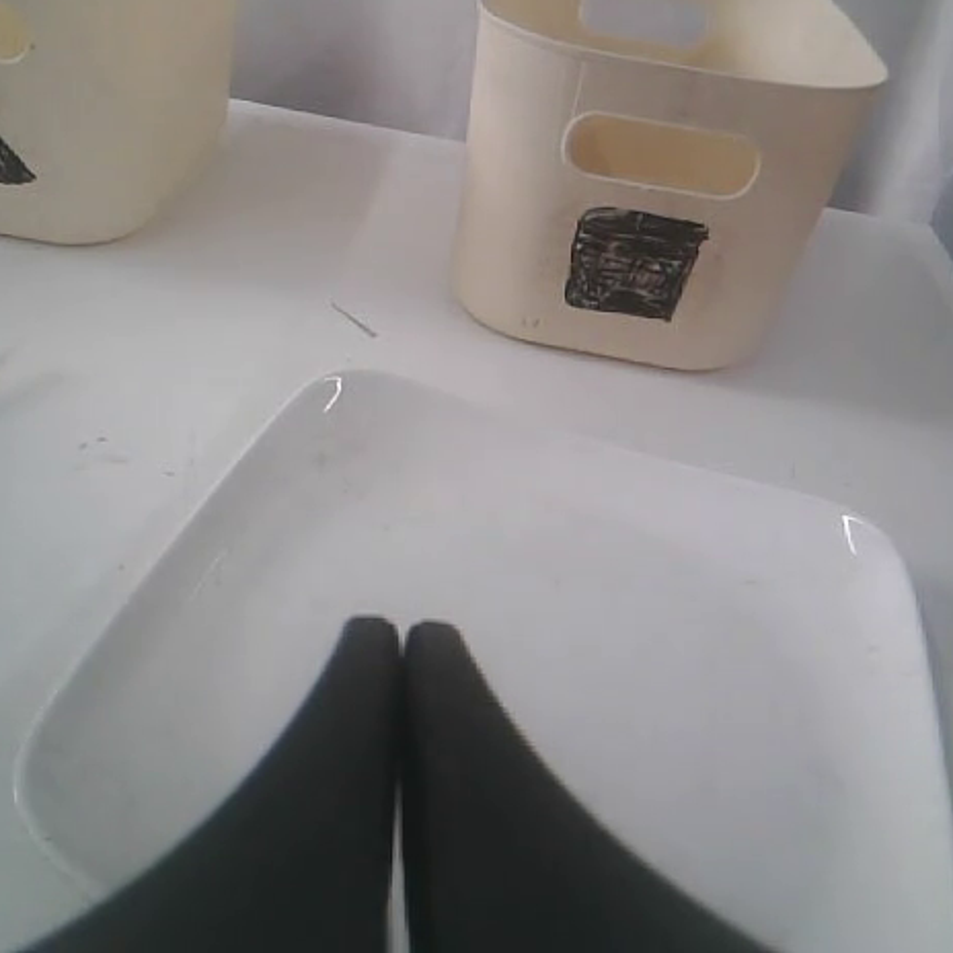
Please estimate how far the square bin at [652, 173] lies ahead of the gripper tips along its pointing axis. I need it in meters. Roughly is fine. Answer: Estimated 0.36 meters.
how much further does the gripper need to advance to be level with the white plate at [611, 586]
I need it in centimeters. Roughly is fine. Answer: 22 centimeters forward.
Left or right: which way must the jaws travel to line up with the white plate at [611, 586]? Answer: Right.
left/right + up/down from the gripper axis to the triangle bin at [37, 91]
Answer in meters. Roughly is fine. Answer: Shift 0.16 meters left and 0.05 meters up.
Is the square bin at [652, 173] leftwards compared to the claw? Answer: nope
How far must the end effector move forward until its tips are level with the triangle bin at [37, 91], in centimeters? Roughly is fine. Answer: Roughly 40 centimeters ahead of the tips.
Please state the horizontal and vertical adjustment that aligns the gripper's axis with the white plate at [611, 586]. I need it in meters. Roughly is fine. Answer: It's 0.08 meters right and 0.12 meters down in the gripper's frame.
